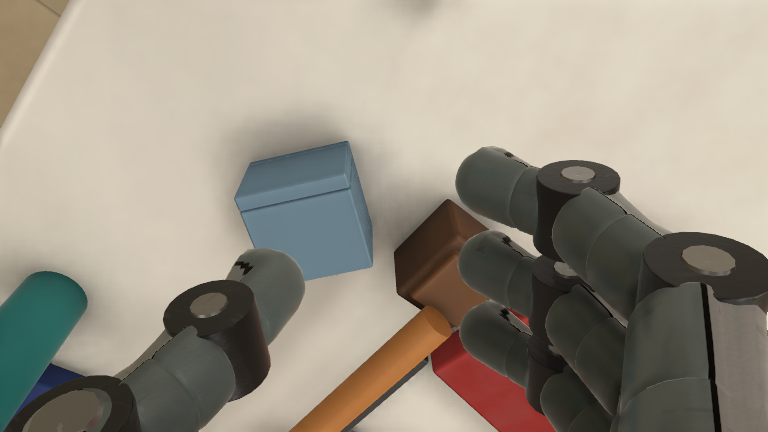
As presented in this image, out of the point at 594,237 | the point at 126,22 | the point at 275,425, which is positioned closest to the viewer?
the point at 594,237

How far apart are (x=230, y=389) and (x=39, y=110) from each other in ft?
1.31

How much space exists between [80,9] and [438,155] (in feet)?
0.89

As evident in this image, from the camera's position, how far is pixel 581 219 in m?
0.09

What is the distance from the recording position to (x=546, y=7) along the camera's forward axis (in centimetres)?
38.2

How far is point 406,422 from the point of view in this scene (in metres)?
0.58

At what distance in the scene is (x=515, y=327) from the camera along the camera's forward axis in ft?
0.39

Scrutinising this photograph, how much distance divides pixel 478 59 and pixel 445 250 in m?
0.14

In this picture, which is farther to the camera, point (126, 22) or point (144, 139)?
point (144, 139)

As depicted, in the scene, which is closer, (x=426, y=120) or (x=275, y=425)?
(x=426, y=120)

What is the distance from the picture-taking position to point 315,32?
0.39 meters

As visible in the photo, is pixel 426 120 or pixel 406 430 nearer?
pixel 426 120

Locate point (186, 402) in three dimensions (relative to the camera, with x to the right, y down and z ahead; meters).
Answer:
(-0.031, 0.029, 0.088)

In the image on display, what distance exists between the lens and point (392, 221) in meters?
0.46

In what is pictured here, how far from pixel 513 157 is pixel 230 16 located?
328mm

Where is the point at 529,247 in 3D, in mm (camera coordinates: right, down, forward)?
(125, 27, 479)

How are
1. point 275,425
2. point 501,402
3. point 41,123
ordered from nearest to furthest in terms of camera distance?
point 41,123
point 501,402
point 275,425

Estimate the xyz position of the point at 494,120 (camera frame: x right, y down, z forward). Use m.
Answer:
(0.084, -0.072, 0.422)

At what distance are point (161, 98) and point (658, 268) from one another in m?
0.40

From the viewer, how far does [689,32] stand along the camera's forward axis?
39.3 centimetres

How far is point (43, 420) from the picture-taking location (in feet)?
0.26

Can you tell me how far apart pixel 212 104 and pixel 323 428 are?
0.870 feet

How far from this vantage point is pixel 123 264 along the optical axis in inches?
18.81
